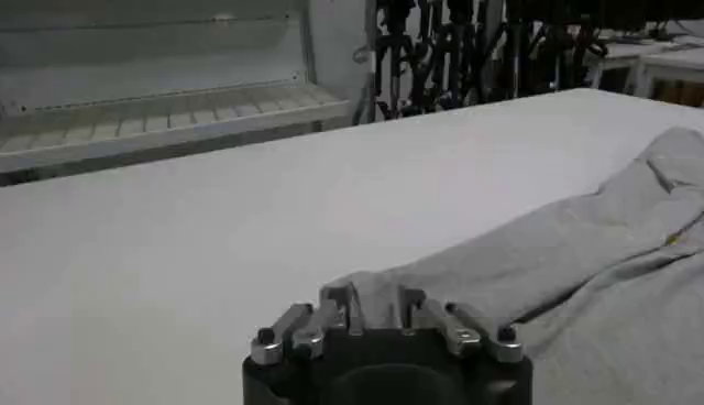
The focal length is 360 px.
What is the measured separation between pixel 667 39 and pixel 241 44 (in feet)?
6.884

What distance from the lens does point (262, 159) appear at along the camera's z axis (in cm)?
54.5

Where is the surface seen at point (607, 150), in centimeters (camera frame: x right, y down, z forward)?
(38.0, -8.5, 53.7)

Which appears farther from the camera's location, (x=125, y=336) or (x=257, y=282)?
(x=257, y=282)

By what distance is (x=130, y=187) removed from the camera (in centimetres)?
47.3

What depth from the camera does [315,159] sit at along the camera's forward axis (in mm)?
536

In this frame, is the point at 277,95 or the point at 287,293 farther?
the point at 277,95

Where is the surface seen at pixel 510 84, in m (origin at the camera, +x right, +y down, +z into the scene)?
(0.618, -0.482, 1.415)

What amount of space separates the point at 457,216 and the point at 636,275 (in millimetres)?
160

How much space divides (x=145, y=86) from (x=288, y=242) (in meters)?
1.056

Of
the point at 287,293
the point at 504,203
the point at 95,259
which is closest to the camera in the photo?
the point at 287,293

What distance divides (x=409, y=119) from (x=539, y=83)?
0.994 metres

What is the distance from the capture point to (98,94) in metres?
1.087

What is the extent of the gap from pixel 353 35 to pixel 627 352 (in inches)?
51.04

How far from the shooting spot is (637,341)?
0.776 feet

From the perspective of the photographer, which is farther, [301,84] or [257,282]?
[301,84]

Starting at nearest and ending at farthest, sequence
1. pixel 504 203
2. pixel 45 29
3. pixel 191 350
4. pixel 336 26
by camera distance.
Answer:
pixel 191 350 < pixel 504 203 < pixel 45 29 < pixel 336 26

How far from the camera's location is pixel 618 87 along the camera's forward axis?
6.434 ft

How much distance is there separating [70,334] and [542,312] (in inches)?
13.49

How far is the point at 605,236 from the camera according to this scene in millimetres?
331

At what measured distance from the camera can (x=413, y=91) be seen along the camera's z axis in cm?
116.8

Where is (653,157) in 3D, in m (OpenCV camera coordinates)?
(0.389, -0.064, 0.466)

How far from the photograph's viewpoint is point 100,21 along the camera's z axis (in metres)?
1.017
